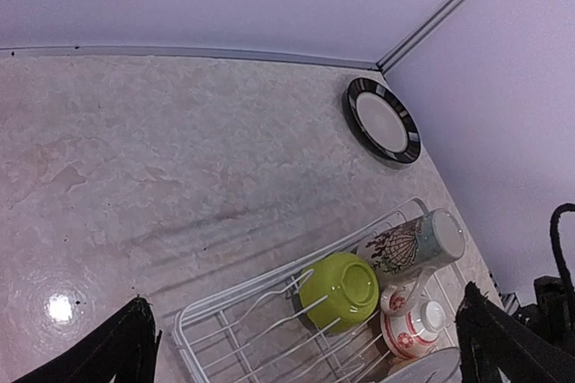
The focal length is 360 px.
Prompt: Along the image's horizontal axis, which side of the jaws does the rack at pixel (249, 333) fall on?
Response: Left

Prompt: left or right: which way does the lime-green bowl at pixel (343, 277) go to reach the rack at pixel (249, 333)?
Response: Left

Prompt: Is a 0.1 meters forward movement of the gripper going to overshoot the rack at pixel (249, 333) with the fingertips? Return a boolean.
Response: False

Prompt: quick one: in the image, would the tall cream printed mug go down or up to get to the rack at pixel (249, 333)?
Response: Down

